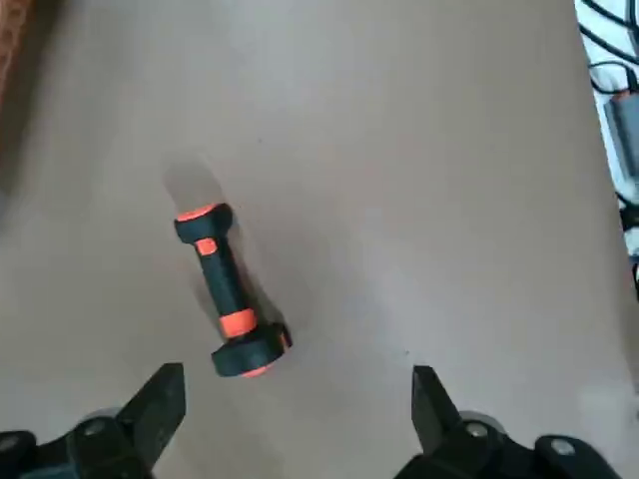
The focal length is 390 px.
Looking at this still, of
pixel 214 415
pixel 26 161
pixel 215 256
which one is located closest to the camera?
pixel 215 256

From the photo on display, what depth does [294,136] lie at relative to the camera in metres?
0.39

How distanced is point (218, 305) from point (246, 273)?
0.07 meters

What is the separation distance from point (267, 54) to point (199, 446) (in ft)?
1.51

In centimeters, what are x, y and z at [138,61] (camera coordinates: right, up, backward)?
(-17.5, 17.6, -36.7)

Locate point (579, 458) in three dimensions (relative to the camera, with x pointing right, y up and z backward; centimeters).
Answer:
(5.8, -4.8, -8.6)

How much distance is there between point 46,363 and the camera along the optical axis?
0.44 meters

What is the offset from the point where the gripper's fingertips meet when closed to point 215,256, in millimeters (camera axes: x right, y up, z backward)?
(-88, 40, -197)

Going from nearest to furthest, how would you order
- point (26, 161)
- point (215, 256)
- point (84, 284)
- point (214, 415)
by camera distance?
point (215, 256)
point (26, 161)
point (84, 284)
point (214, 415)

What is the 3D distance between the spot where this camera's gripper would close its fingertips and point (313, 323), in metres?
0.29

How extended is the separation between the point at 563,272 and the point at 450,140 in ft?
0.70

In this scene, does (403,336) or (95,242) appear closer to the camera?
(95,242)

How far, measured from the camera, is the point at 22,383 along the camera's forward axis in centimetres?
44.3

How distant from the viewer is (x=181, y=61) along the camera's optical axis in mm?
369

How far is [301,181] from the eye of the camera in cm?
40.6

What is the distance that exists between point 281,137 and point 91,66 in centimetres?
19.0

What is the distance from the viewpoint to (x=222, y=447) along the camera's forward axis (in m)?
0.48

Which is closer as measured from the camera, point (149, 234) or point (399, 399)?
point (149, 234)

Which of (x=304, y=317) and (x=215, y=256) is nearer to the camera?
(x=215, y=256)

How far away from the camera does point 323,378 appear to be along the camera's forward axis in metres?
0.47

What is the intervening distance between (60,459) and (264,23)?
0.38 meters

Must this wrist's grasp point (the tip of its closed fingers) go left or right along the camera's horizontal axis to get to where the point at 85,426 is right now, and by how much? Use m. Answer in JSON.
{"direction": "left", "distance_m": 0.051}

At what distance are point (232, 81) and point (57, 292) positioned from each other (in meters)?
0.29

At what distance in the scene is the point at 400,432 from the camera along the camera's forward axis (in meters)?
0.49

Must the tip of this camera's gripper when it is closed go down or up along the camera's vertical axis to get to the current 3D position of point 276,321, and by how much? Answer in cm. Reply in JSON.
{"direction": "down", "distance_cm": 3.8}

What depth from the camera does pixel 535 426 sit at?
1.660 ft

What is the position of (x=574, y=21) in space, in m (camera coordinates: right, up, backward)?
(0.253, 0.223, -0.383)
